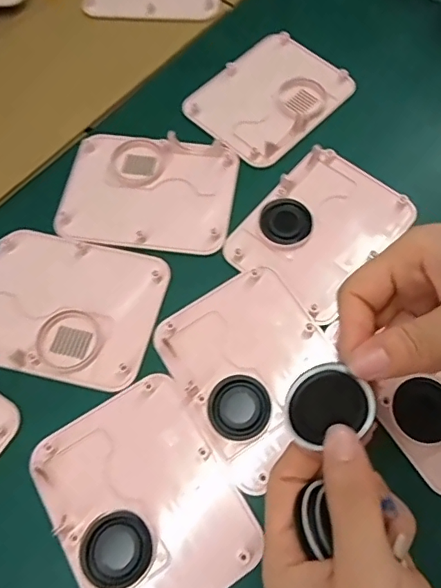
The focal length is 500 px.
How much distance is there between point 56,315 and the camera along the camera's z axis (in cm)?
34.9

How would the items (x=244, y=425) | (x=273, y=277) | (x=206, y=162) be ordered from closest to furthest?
(x=244, y=425)
(x=273, y=277)
(x=206, y=162)

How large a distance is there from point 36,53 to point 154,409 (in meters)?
0.34

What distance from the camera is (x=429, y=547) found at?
11.36 inches

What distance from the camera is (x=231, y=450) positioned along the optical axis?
307 millimetres

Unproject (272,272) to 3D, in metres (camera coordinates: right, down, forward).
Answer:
(0.037, -0.015, 0.348)

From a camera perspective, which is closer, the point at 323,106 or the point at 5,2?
the point at 323,106

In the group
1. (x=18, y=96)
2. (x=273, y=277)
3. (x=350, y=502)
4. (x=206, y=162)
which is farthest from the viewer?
(x=18, y=96)

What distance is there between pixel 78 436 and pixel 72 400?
0.074 feet

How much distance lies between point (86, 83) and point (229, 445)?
32.6cm

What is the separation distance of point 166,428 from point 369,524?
0.519 ft

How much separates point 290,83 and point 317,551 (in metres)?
0.35

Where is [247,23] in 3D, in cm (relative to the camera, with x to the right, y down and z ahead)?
(2.5, -24.3, 43.8)

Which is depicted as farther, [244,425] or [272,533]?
[244,425]

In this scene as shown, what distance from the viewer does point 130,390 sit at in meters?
0.33

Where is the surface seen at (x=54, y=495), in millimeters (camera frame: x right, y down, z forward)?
(-95, 116, 304)

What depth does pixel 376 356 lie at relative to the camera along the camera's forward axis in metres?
0.20

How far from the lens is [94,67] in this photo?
17.42 inches

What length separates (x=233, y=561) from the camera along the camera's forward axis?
0.930ft

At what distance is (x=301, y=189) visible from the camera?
37.3 centimetres

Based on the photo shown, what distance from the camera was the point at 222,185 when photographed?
37.9 centimetres

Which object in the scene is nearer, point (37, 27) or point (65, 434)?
point (65, 434)

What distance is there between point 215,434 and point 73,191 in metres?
0.21
